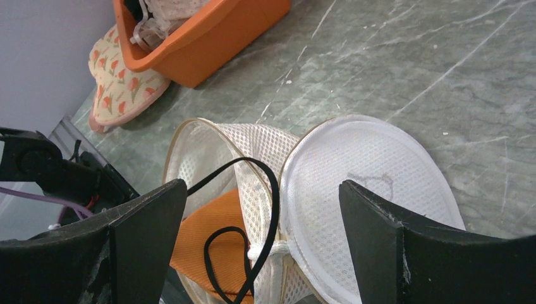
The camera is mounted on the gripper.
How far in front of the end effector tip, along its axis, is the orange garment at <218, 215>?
4.0 cm
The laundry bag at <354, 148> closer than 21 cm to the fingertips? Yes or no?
yes
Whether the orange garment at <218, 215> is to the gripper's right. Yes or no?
no
